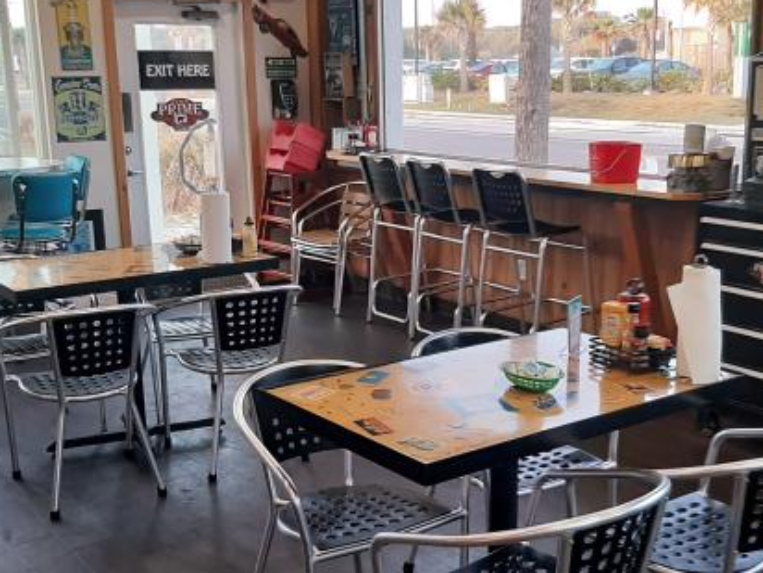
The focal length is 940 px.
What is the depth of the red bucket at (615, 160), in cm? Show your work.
Endpoints: (588, 162), (641, 162)
Physical span: about 25.2 cm
Span in the image = 641 - 588 = 53 px
Depth = focal length * physical span / span in the image = 940 * 25.2 / 53 = 446.9 cm
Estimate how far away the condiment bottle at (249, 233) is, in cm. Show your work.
Endpoints: (249, 216), (249, 255)
Physical span: about 15.8 cm
Span in the image = 255 - 216 = 39 px
Depth = focal length * physical span / span in the image = 940 * 15.8 / 39 = 380.8 cm
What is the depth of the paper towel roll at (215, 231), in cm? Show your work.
Endpoints: (215, 190), (215, 263)
Physical span: about 27.7 cm
Span in the image = 263 - 190 = 73 px
Depth = focal length * physical span / span in the image = 940 * 27.7 / 73 = 356.7 cm
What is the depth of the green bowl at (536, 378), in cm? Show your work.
Endpoints: (503, 374), (563, 374)
Physical span: about 13.6 cm
Span in the image = 563 - 503 = 60 px
Depth = focal length * physical span / span in the image = 940 * 13.6 / 60 = 213.1 cm
